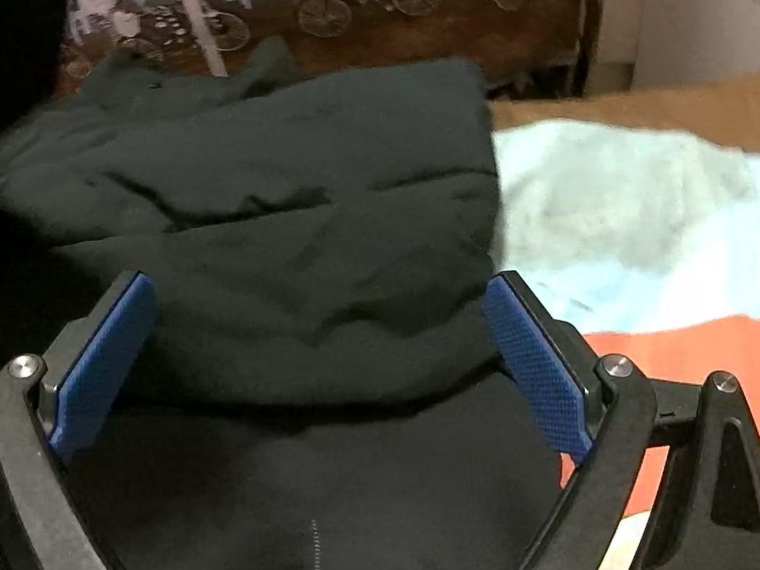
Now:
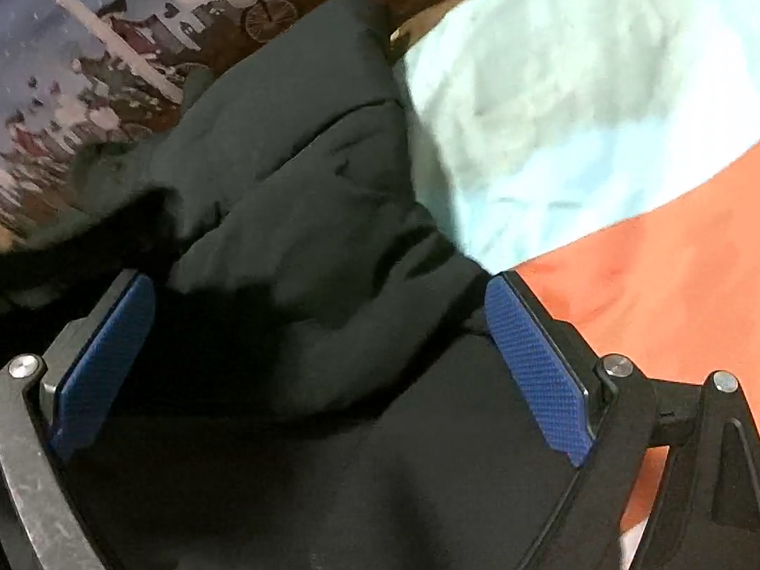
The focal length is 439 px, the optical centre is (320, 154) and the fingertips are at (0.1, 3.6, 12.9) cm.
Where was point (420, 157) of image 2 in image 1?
[496, 227]
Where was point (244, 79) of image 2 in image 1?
[355, 91]
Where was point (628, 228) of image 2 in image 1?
[617, 338]
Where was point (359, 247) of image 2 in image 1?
[450, 278]
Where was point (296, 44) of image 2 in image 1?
[415, 83]
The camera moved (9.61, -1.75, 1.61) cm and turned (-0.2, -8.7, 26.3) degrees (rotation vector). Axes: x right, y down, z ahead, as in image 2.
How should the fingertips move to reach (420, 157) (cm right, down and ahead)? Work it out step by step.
In image 1: (496, 227)
Lens distortion: too large to triangulate
Depth ≈ 21.0 cm
Right of the camera = (x - centre x) * depth / focal length = (420 - 320) * 21.0 / 439 = 4.8 cm
Down from the camera = (y - centre y) * depth / focal length = (157 - 154) * 21.0 / 439 = 0.1 cm
Offset = (right, down, depth) - fingertips = (4.8, 0.1, 21.0) - (0.1, 3.6, 12.9) = (4.7, -3.5, 8.1) cm
Would the fingertips close on that exact spot? no
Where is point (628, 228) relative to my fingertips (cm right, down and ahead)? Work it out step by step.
In image 1: (617, 338)
Lens distortion: too large to triangulate
Depth ≈ 14.2 cm
Right of the camera ≈ 12.3 cm
Down from the camera ≈ 3.0 cm
Offset = (right, down, depth) - fingertips = (12.3, 3.0, 14.2) - (0.1, 3.6, 12.9) = (12.2, -0.6, 1.3) cm
Would the fingertips close on that exact spot? no
